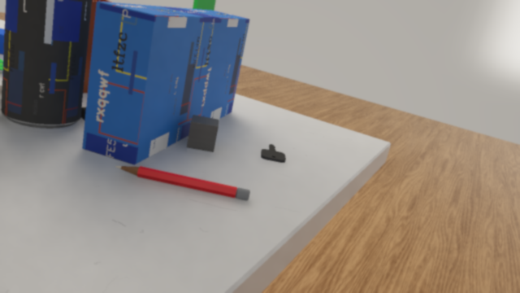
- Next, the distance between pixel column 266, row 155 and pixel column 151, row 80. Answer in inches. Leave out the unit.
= 5.7
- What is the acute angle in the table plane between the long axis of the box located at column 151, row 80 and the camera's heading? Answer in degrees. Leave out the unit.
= 12
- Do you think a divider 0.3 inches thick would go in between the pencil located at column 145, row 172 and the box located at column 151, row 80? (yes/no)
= yes
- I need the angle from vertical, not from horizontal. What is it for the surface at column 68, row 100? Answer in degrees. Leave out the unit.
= 0
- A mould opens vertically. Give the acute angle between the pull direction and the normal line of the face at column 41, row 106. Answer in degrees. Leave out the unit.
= 90
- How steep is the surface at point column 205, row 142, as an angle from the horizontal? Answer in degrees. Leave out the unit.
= 90
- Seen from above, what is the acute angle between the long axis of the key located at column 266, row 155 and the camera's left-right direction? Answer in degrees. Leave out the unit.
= 90
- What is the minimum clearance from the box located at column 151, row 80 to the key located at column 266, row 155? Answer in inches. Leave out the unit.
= 2.8
